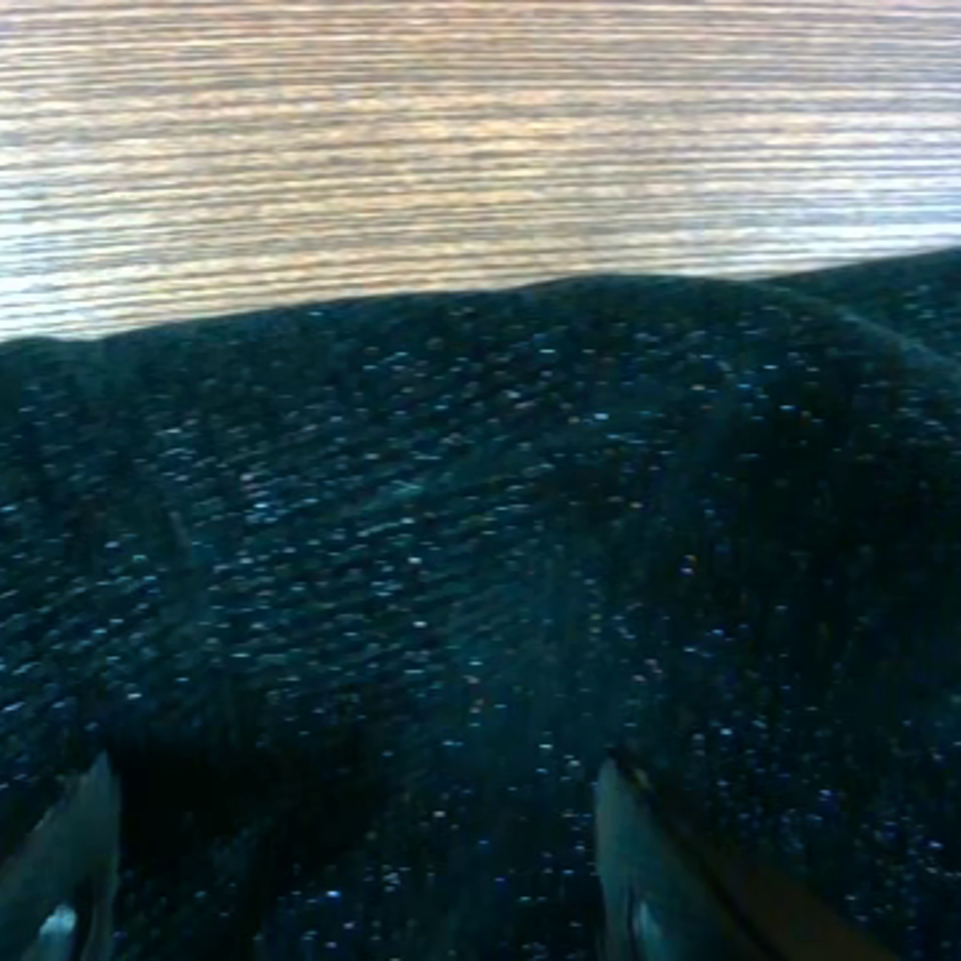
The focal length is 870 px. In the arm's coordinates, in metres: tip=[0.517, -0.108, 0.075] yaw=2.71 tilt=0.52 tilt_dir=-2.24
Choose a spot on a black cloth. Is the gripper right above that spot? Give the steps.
Black cloth: pixel (359, 551)
Where the gripper would land: (311, 681)
Offset right in the image ~ 0.009 m
Offset up in the image ~ 0.024 m
Image right, in the arm's axes = (cos(yaw), sin(yaw)) = (cos(2.71), sin(2.71)) = (-0.908, 0.418)
Image up, in the arm's axes = (-sin(yaw), cos(yaw)) = (-0.418, -0.908)
Move = offset right * image right + offset up * image up = 0.009 * (-0.908, 0.418) + 0.024 * (-0.418, -0.908) = (-0.018, -0.018) m
New position = tip + move = (0.517, -0.108) + (-0.018, -0.018) = (0.499, -0.126) m
Distance to move = sqrt((-0.018)**2 + (-0.018)**2) = 0.025 m
Lined up (within 0.02 m)? 0.025 >= 0.02, so no
